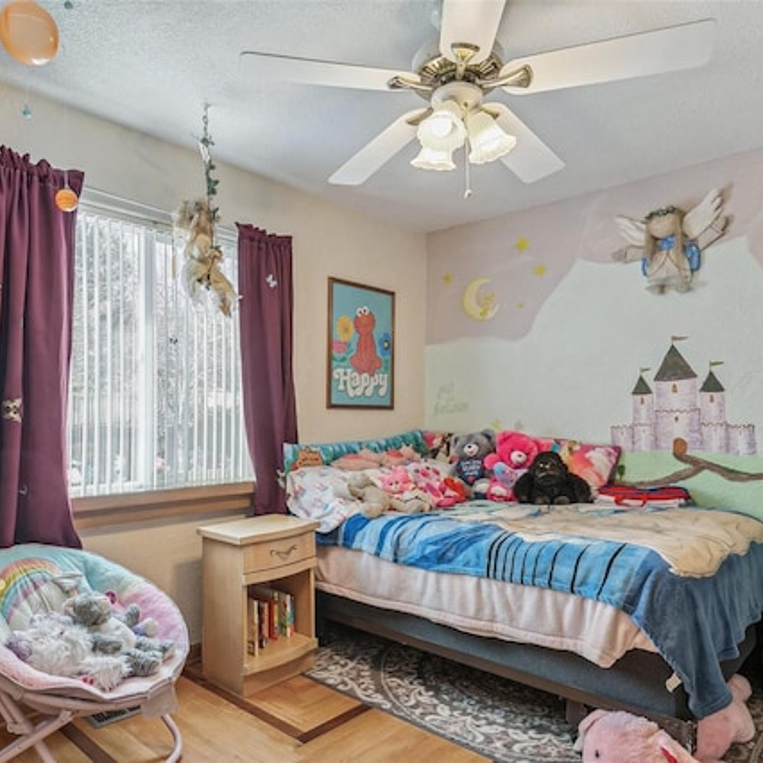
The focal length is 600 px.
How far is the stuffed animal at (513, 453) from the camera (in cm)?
351.2
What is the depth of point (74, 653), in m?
1.794
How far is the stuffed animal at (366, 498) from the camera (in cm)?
290.2
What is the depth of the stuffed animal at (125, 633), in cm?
196.5
